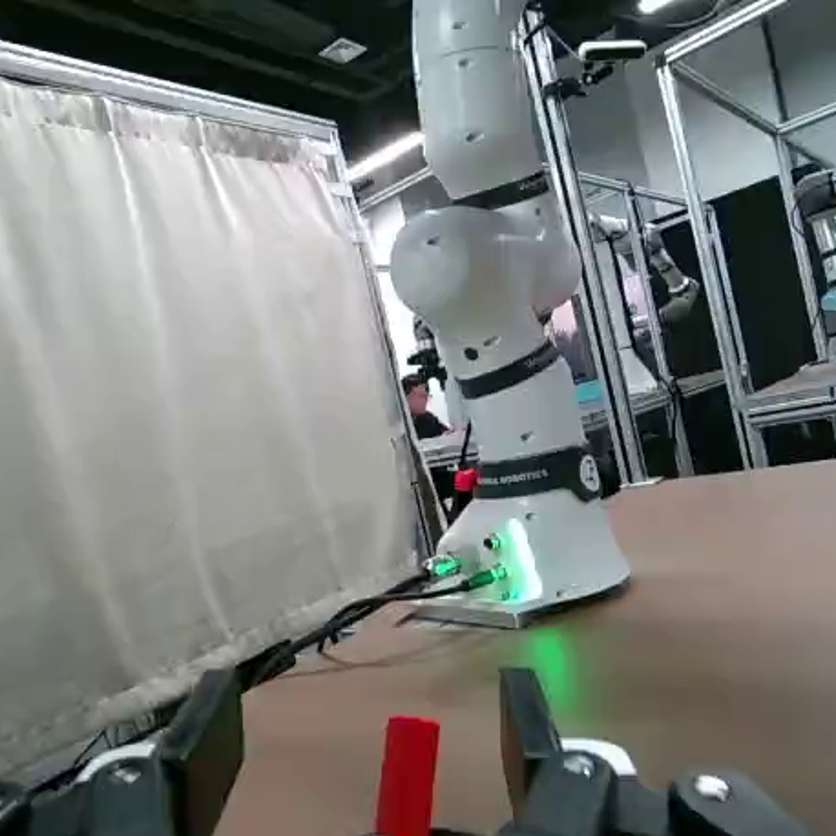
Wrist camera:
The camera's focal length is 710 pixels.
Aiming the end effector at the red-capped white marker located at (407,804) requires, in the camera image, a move down.
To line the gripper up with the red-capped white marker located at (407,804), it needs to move seven millimetres right.
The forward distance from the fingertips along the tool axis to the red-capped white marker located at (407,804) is fifteen millimetres.
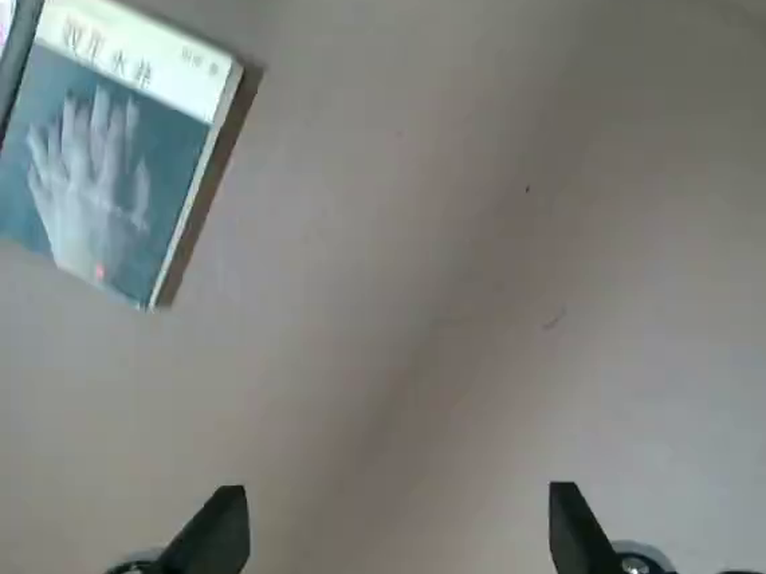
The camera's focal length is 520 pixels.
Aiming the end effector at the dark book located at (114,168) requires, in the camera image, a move up.
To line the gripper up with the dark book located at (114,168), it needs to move two hundred forty-seven millimetres left.
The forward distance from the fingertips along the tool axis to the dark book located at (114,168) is two hundred seventy-six millimetres.
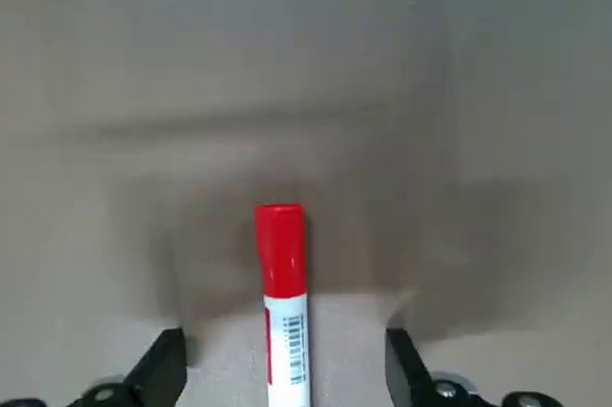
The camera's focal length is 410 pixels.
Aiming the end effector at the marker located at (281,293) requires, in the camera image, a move up.
